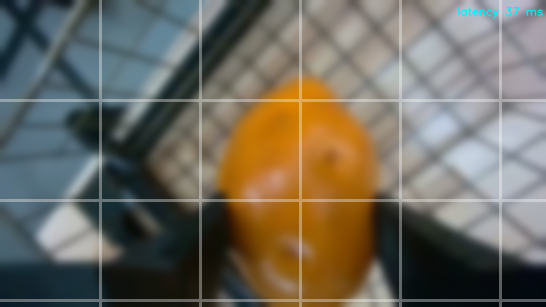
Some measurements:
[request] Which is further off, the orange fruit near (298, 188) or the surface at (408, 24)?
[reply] the surface at (408, 24)
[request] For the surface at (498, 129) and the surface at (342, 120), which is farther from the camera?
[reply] the surface at (498, 129)
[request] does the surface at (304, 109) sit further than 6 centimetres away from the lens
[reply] yes
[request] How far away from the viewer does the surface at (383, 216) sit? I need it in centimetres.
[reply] 9.2 centimetres
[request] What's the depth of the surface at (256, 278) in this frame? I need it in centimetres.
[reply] 9.1 centimetres
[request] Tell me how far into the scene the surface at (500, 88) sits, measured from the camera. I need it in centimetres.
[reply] 18.6 centimetres
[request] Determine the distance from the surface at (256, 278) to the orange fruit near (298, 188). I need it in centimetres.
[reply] 3.3 centimetres
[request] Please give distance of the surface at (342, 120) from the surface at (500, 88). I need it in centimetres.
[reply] 16.2 centimetres
